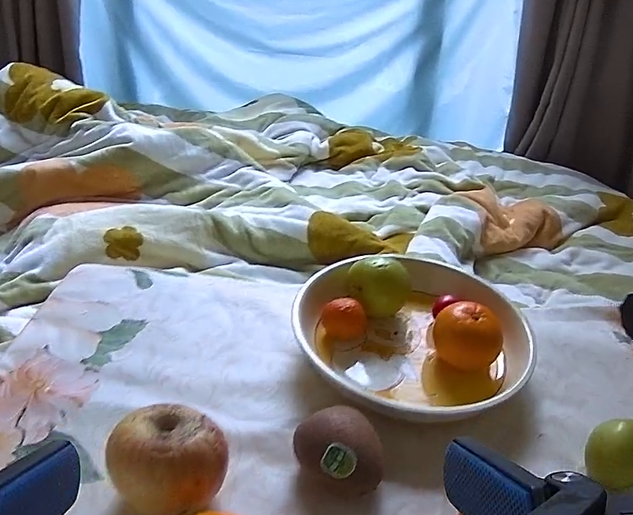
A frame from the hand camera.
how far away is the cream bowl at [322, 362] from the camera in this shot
40.3cm.
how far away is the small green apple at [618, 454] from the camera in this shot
33.4cm.
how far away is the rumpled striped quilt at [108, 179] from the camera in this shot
99.6cm.
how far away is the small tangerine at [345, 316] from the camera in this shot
44.8cm.
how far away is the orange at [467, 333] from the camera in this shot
41.8cm.
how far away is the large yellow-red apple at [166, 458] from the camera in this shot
28.2cm.
